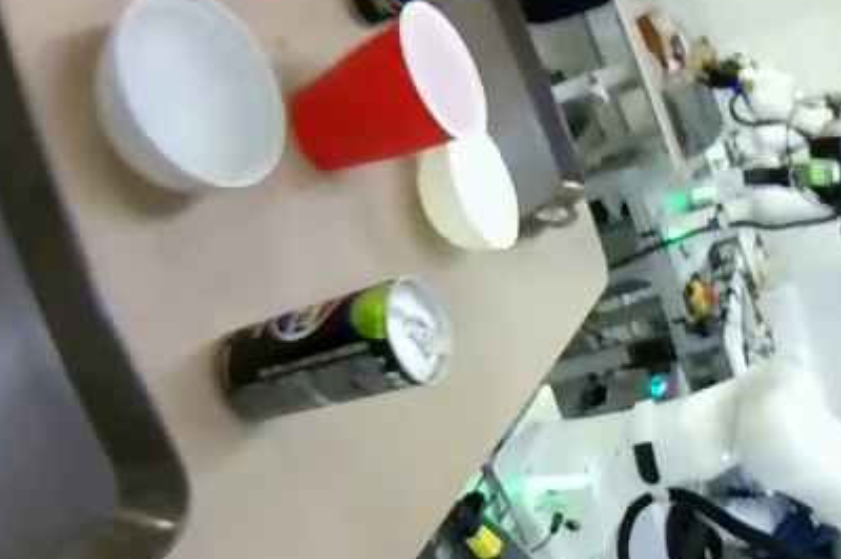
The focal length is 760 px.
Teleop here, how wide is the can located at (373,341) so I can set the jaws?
I'd put it at 5 cm.
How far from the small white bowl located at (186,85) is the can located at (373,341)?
Around 19 cm, point to point.
